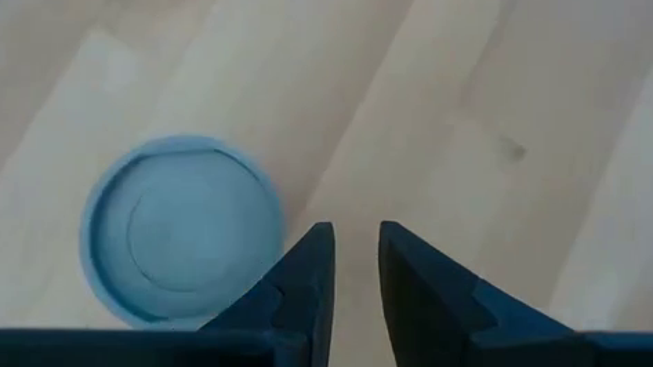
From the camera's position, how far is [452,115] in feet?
0.808

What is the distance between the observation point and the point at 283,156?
0.760 feet

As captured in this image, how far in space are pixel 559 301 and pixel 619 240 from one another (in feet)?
0.164

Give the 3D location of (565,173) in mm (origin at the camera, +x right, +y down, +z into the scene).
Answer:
(134, -6, 255)

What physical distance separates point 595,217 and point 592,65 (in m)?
0.088

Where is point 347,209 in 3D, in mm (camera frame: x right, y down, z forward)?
(11, 13, 235)

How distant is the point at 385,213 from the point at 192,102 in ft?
0.380

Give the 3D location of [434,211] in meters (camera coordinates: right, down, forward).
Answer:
(0.057, 0.015, 0.242)

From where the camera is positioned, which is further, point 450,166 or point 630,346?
point 450,166

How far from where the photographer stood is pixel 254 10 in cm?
23.3

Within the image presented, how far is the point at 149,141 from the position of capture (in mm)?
222

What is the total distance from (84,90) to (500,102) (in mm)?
221

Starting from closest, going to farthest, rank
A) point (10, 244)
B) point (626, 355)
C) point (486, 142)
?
point (626, 355) → point (10, 244) → point (486, 142)

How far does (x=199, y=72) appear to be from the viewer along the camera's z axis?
227 mm

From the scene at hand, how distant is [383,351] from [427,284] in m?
0.176

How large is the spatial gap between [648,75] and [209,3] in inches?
10.09

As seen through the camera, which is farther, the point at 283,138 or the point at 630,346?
the point at 283,138

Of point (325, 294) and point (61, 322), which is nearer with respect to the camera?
point (325, 294)

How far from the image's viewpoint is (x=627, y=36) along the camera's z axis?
26.5cm

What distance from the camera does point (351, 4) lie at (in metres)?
0.241

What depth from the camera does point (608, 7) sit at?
264mm

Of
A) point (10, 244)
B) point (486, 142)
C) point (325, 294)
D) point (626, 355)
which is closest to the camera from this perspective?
point (626, 355)

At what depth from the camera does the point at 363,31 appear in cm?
24.1
